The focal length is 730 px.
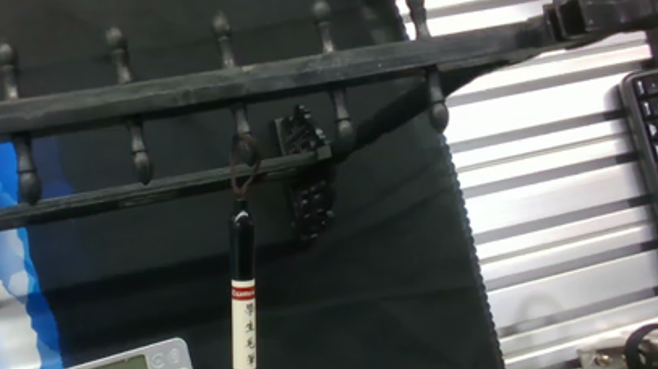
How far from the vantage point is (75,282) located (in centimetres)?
53.7

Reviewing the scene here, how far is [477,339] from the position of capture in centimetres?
61.8

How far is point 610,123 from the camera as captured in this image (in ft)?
2.234

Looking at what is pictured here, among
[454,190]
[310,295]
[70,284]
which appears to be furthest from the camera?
[454,190]

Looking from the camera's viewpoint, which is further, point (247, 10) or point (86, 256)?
point (247, 10)

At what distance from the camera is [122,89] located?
228 millimetres

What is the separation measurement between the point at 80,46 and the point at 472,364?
1.338 feet

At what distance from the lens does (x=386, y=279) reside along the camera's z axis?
23.81 inches

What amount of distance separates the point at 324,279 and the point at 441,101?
349mm

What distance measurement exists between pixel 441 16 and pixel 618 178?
211mm

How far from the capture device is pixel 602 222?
0.664m

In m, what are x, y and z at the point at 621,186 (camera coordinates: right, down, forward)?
(0.255, 0.002, 0.674)

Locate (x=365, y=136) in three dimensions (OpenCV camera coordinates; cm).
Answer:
(2.0, -2.6, 40.6)

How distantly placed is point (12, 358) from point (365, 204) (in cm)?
29.9

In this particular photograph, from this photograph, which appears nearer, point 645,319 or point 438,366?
point 438,366

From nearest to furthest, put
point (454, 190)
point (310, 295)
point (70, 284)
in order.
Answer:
point (70, 284) → point (310, 295) → point (454, 190)

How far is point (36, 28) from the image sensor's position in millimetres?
558

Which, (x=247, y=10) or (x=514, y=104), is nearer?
(x=247, y=10)

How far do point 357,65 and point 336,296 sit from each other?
0.365 m

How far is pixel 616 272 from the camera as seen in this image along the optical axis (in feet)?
2.169

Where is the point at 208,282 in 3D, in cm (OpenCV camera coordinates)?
(-9.4, 7.7, 56.5)

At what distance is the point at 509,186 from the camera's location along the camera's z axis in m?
0.647

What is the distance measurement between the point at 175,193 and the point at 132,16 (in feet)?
0.619
